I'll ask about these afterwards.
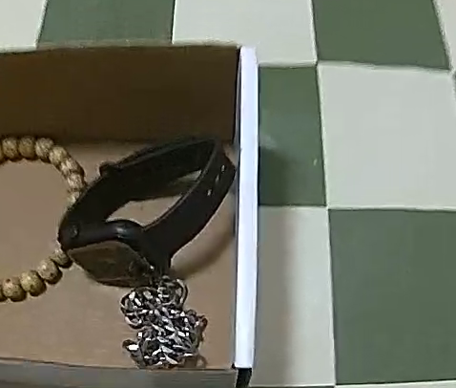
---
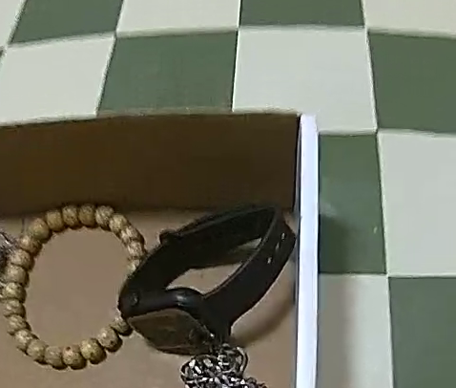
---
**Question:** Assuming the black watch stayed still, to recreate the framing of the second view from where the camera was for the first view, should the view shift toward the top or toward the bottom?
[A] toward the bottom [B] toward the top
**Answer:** B

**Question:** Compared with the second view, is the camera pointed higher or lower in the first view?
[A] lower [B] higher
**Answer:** A

